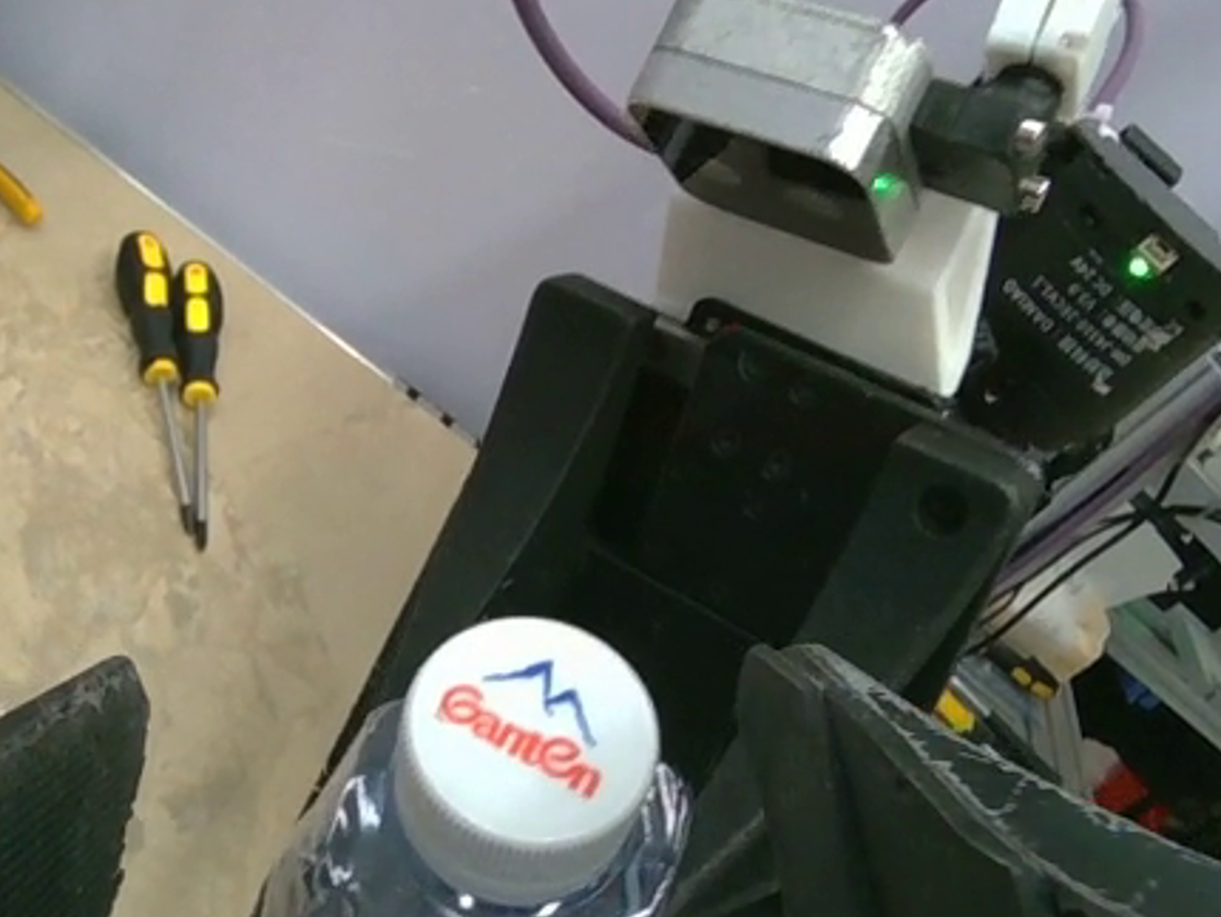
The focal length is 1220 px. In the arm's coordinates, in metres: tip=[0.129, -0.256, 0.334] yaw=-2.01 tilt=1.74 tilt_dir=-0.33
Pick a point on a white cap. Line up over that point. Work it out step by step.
White cap: pixel (526, 728)
Going straight down, the gripper lands at: (465, 669)
Error right in the image ≈ 0.008 m
Error up in the image ≈ -0.006 m
Image right, in the arm's axes = (cos(yaw), sin(yaw)) = (cos(-2.01), sin(-2.01)) = (-0.425, -0.905)
Image up, in the arm's axes = (-sin(yaw), cos(yaw)) = (0.905, -0.425)
Move = error right × image right + error up × image up = 0.008 × (-0.425, -0.905) + (-0.006) × (0.905, -0.425) = (-0.009, -0.005) m
Target = tip + move = (0.129, -0.256) + (-0.009, -0.005) = (0.120, -0.261) m
Distance to move = √((-0.009)² + (-0.005)²) = 0.010 m
Lined up before moving (within 0.02 m)? 0.010 < 0.02, so yes
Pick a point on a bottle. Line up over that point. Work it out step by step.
Bottle: pixel (467, 890)
Going straight down, the gripper lands at: (465, 669)
Error right in the image ≈ 0.013 m
Error up in the image ≈ -0.016 m
Image right, in the arm's axes = (cos(yaw), sin(yaw)) = (cos(-2.01), sin(-2.01)) = (-0.425, -0.905)
Image up, in the arm's axes = (-sin(yaw), cos(yaw)) = (0.905, -0.425)
Move = error right × image right + error up × image up = 0.013 × (-0.425, -0.905) + (-0.016) × (0.905, -0.425) = (-0.020, -0.005) m
Target = tip + move = (0.129, -0.256) + (-0.020, -0.005) = (0.109, -0.261) m
Distance to move = √((-0.020)² + (-0.005)²) = 0.021 m
Lined up before moving (within 0.02 m)? 0.021 ≥ 0.02, so no
